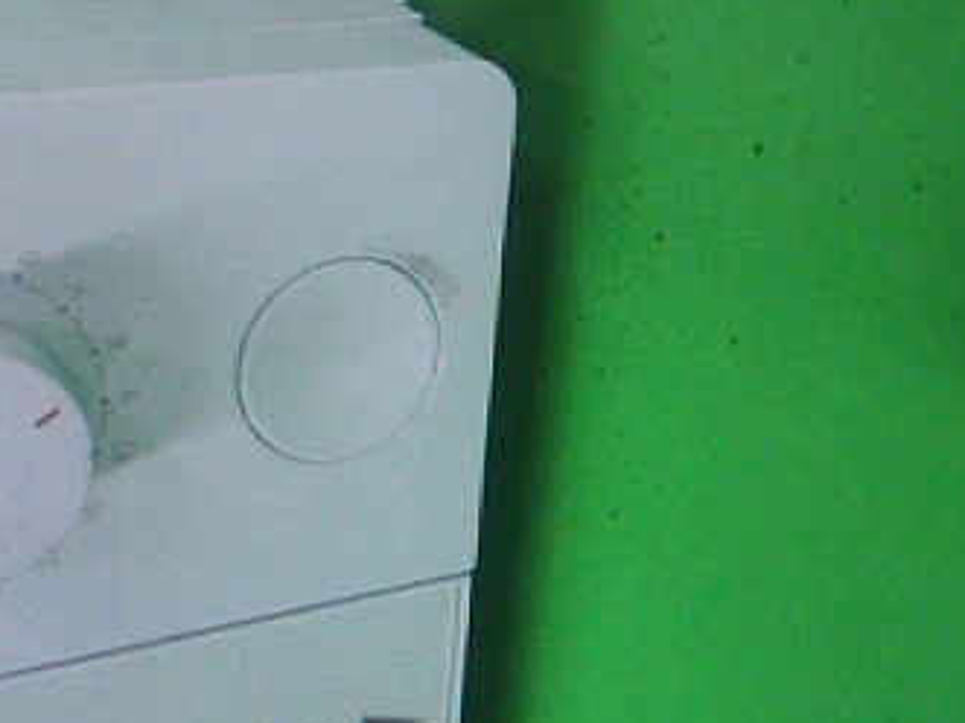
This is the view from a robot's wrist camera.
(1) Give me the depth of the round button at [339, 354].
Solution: 23.1 centimeters
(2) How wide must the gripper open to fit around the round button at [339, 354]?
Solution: 3.6 centimeters
